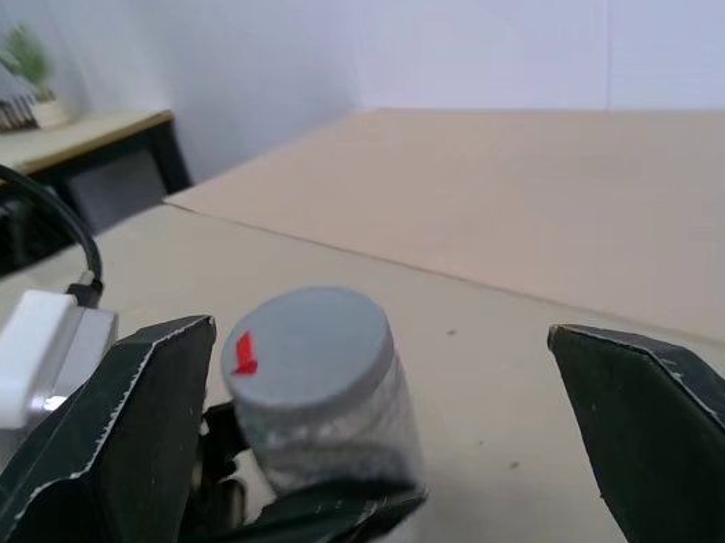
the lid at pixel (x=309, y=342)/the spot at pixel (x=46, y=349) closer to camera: The spot at pixel (x=46, y=349)
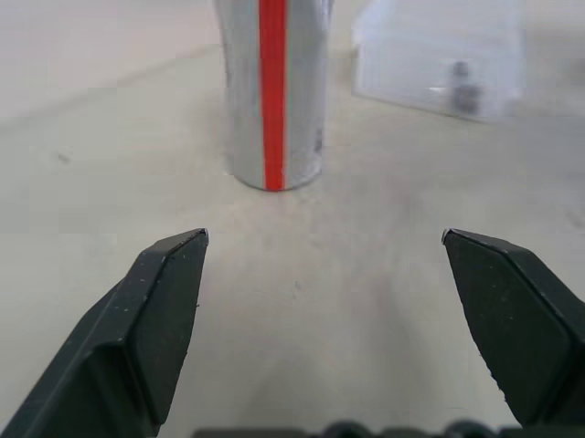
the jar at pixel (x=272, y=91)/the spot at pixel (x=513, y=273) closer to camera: The spot at pixel (x=513, y=273)
